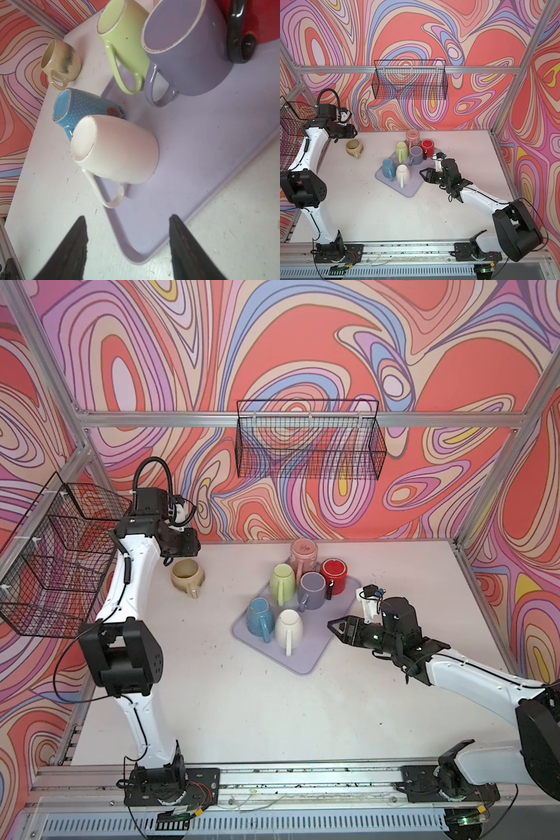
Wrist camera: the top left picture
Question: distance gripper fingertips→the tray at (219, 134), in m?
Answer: 0.154 m

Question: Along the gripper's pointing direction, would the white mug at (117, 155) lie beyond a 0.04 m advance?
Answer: Yep

